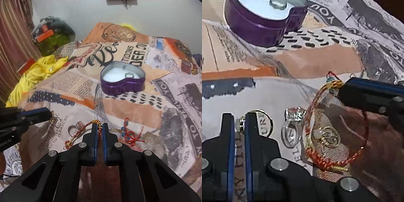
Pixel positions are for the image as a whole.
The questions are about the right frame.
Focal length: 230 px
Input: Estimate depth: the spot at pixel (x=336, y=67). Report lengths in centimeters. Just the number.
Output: 24.6
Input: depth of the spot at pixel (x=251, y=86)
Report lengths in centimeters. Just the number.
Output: 16.0
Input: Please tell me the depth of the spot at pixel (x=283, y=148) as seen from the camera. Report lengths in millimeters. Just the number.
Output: 159
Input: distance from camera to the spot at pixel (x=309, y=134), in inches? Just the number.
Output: 7.0
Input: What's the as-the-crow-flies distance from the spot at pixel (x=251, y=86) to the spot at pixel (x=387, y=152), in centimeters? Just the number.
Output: 14.8
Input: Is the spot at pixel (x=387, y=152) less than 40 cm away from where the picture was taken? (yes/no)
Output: Yes.
